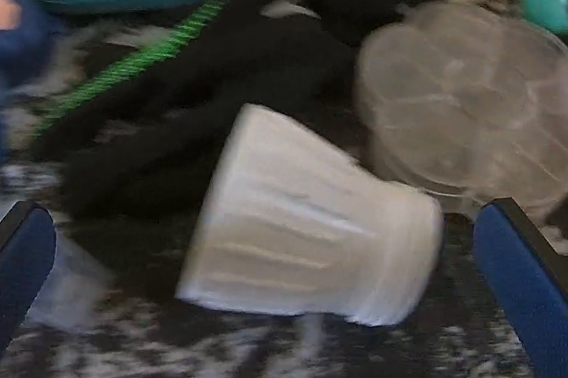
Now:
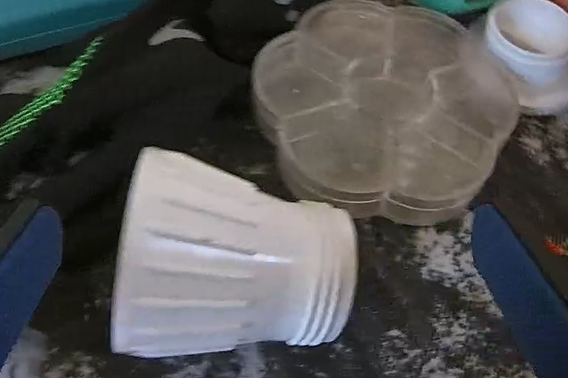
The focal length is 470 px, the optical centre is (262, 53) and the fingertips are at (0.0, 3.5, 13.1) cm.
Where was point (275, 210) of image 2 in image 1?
[367, 184]
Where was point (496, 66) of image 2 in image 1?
out of view
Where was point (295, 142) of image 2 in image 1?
[391, 128]
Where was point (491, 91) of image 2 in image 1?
out of view
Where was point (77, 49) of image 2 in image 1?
[188, 12]
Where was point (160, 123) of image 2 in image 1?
[263, 90]
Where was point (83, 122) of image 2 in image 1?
[191, 76]
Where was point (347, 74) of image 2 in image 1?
[449, 73]
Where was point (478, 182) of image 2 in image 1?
[557, 197]
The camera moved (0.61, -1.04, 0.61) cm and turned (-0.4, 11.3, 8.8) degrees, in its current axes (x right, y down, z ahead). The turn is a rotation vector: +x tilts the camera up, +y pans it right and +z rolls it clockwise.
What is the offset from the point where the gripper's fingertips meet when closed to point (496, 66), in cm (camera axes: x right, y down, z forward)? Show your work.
Match in image 1: out of view, so can't triangulate
Depth ≈ 17.2 cm
Right of the camera ≈ 9.4 cm
Down from the camera ≈ 0.5 cm
From the fingertips = (right, down, depth) - fingertips = (9.4, 0.5, 17.2) - (0.0, 3.5, 13.1) = (9.4, -3.0, 4.1) cm
Between the fingers? no
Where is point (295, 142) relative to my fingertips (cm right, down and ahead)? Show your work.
Match in image 1: (391, 128)
Lens distortion: small
With the camera's turn undone = (391, 128) rotated by (0.4, -11.3, -8.8) degrees = (305, 109)
Disparity in y = 109 - 142 = -33 px
Pixels from centre = 109 - 53 = 56 px
Depth = (focal length · move down - pixels from centre · move ahead) / disparity = (470 · (-1.04) - 56 · 0.61) / (-33) = (-488.8 - 34.16) / (-33) = -522.96 / (-33) = 15.8 cm
Right of the camera = (x - centre x) · depth / focal length = (295 - 262) · 15.8 / 470 = 1.1 cm
Down from the camera = (y - centre y) · depth / focal length = (142 - 53) · 15.8 / 470 = 3.0 cm
From the fingertips = (right, down, depth) - fingertips = (1.1, 3.0, 15.8) - (0.0, 3.5, 13.1) = (1.1, -0.5, 2.7) cm
Between the fingers? no
